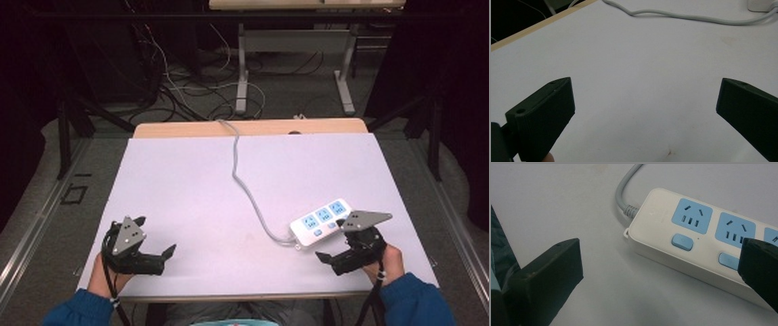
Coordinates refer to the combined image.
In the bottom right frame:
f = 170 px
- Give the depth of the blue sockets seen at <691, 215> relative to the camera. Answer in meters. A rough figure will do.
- 0.16 meters
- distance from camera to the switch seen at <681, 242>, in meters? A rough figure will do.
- 0.15 meters
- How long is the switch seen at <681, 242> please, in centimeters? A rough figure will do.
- 2 centimeters
